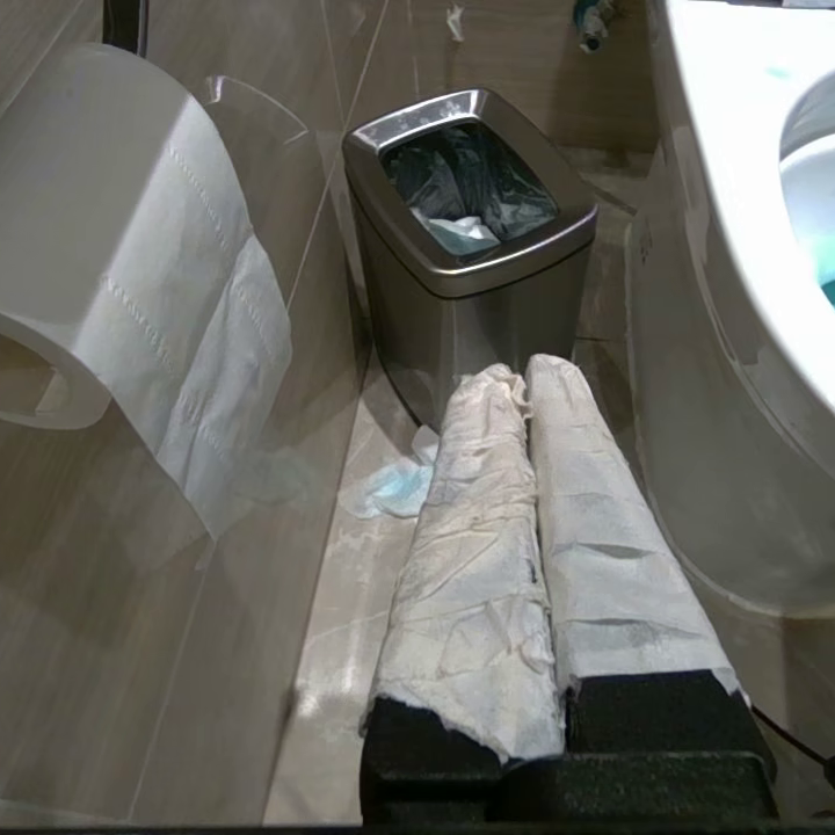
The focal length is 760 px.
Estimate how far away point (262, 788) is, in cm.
66.9
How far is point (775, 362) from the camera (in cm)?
43.0
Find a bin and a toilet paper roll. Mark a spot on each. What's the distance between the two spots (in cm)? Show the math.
Bin: pixel (474, 303), depth ≈ 65.2 cm
Toilet paper roll: pixel (82, 247), depth ≈ 20.6 cm
Difference in the image plane ≈ 13.5 cm
Depth difference = 65.2 - 20.6 = 44.6 cm
Total distance = √(difference in the image plane² + depth difference²) = √(13.5² + 44.6²) = 46.6 cm
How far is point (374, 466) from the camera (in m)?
0.875
